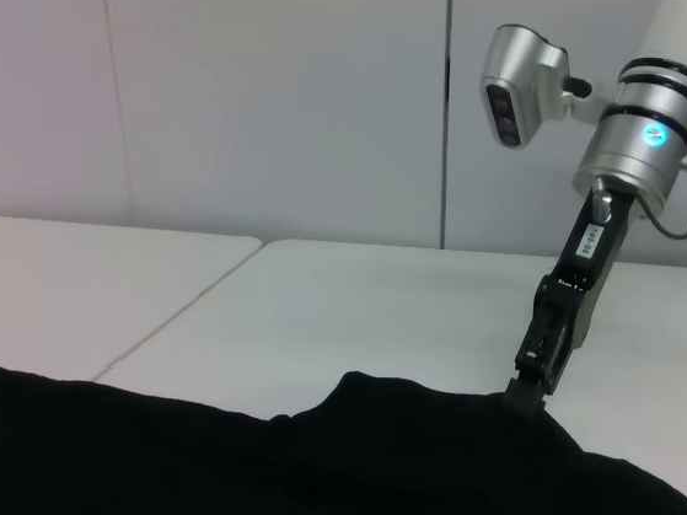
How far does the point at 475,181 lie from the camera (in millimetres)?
803

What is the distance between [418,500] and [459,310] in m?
0.279

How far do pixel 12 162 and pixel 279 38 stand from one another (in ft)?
1.243

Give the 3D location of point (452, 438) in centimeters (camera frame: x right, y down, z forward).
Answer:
(6.6, 10.9, 45.1)

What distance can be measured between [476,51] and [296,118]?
0.671 ft

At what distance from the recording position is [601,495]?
1.275 ft

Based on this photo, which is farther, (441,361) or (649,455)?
(441,361)

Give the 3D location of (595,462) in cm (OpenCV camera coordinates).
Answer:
(13.9, 11.3, 41.3)

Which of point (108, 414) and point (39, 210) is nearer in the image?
point (108, 414)

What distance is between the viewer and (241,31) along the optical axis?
81.0 cm

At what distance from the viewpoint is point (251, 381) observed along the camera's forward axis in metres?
0.540

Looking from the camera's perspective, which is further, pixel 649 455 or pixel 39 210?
pixel 39 210

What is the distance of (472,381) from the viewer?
1.748 ft

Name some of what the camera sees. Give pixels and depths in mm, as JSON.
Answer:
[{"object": "shirt", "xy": [333, 492], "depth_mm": 403}]

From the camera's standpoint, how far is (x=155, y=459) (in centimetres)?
44.2

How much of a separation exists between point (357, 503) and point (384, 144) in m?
0.492

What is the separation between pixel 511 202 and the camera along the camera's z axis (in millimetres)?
799

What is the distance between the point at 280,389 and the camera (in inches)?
20.83
